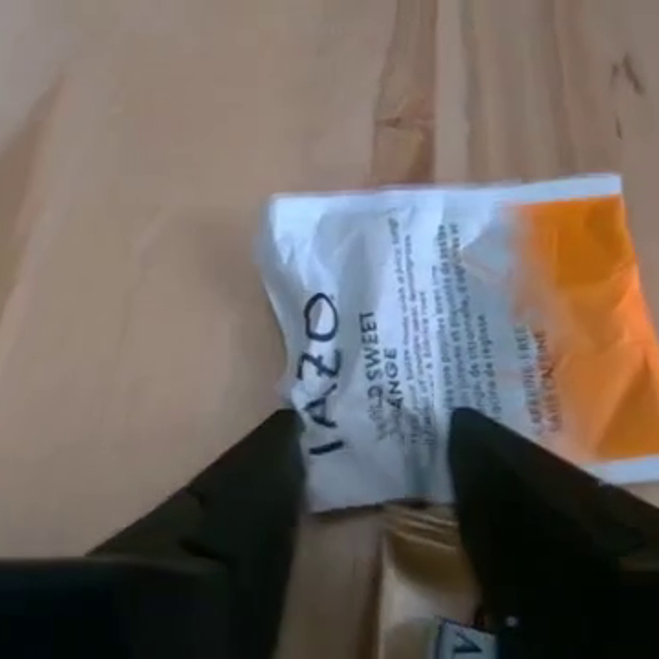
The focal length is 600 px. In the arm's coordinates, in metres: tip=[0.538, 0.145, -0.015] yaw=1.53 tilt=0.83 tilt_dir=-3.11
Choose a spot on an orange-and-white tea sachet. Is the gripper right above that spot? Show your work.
Orange-and-white tea sachet: pixel (464, 348)
Spot straight below the gripper: (385, 429)
Error right in the image ≈ 0.012 m
Error up in the image ≈ 0.005 m
Image right, in the arm's axes = (cos(yaw), sin(yaw)) = (cos(1.53), sin(1.53)) = (0.041, 0.999)
Image up, in the arm's axes = (-sin(yaw), cos(yaw)) = (-0.999, 0.041)
Move = error right × image right + error up × image up = 0.012 × (0.041, 0.999) + 0.005 × (-0.999, 0.041) = (-0.005, 0.012) m
New position = tip + move = (0.538, 0.145) + (-0.005, 0.012) = (0.533, 0.157) m
Distance to move = √((-0.005)² + 0.012²) = 0.013 m
Lined up (within 0.02 m)? 0.013 < 0.02, so yes
